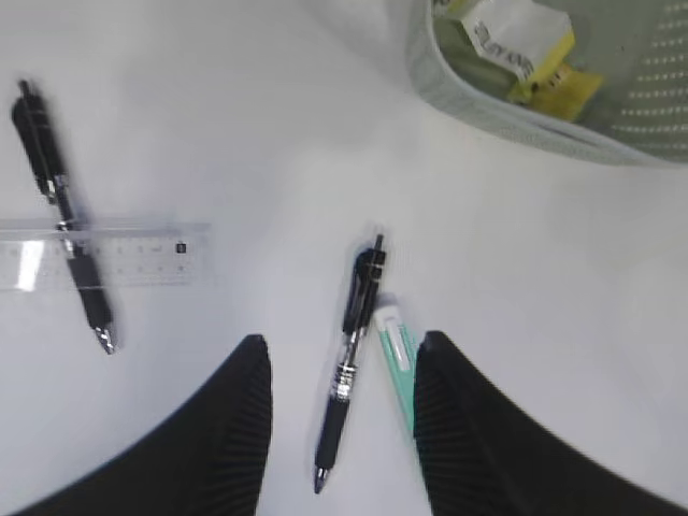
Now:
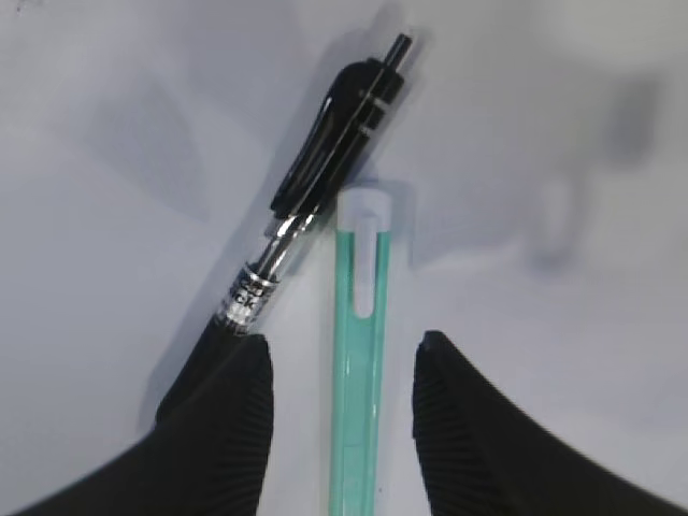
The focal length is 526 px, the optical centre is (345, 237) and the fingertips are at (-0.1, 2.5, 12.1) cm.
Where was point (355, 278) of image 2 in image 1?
[395, 352]
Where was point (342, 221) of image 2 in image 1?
[379, 326]
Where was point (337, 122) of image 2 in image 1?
[361, 280]
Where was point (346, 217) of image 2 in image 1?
[381, 323]
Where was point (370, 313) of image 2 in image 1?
[409, 369]
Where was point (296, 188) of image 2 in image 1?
[351, 317]
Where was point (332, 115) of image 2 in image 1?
[358, 278]
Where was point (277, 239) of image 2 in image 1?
[351, 344]
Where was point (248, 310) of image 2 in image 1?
[347, 386]
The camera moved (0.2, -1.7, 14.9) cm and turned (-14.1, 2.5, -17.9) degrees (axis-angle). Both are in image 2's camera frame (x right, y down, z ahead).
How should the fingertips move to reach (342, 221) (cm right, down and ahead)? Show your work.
Same point in image 1: (379, 326)
Lens distortion: small, but the parallax is too slight for a reliable depth
Estimated depth ~ 14.3 cm
Right of the camera = (x - centre x) * depth / focal length = (342 - 345) * 14.3 / 526 = -0.1 cm
Down from the camera = (y - centre y) * depth / focal length = (221 - 237) * 14.3 / 526 = -0.4 cm
From the fingertips = (right, down, depth) - fingertips = (-0.1, -0.4, 14.3) - (-0.1, 2.5, 12.1) = (0.0, -2.9, 2.2) cm
Between the fingers? no
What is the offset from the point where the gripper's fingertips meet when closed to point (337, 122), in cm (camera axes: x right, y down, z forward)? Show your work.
Same point in image 1: (361, 280)
Lens distortion: small
With the camera's turn undone = (361, 280) rotated by (14.1, -2.5, 17.9) degrees = (345, 151)
Disparity in y = 151 - 122 = 29 px
Pixels from centre = 151 - 237 = -86 px
Depth = (focal length * move down - pixels from centre * move ahead) / disparity = (526 * (-1.7) - (-86) * 14.9) / 29 = (-894.2 - (-1281.4)) / 29 = 387.2 / 29 = 13.4 cm
Right of the camera = (x - centre x) * depth / focal length = (337 - 345) * 13.4 / 526 = -0.2 cm
Down from the camera = (y - centre y) * depth / focal length = (122 - 237) * 13.4 / 526 = -2.9 cm
From the fingertips = (right, down, depth) - fingertips = (-0.2, -2.9, 13.4) - (-0.1, 2.5, 12.1) = (-0.1, -5.4, 1.3) cm
Between the fingers? no
